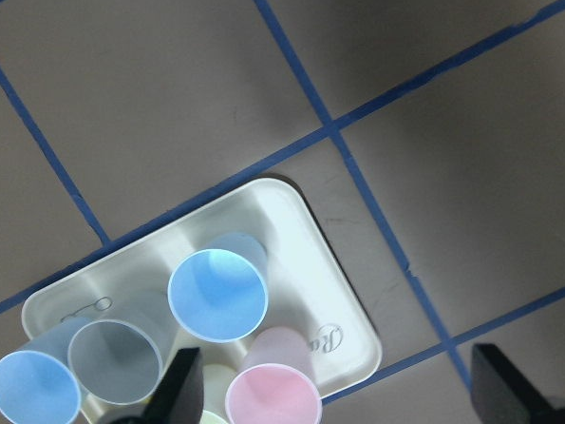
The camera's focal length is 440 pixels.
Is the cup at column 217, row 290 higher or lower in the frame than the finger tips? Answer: The cup at column 217, row 290 is higher in the frame.
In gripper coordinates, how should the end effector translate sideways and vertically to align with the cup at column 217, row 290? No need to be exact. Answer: Move 8cm to the left and 5cm down.
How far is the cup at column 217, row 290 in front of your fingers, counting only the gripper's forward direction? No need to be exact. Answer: That'd be 22cm.
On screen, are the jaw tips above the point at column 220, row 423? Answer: Yes.
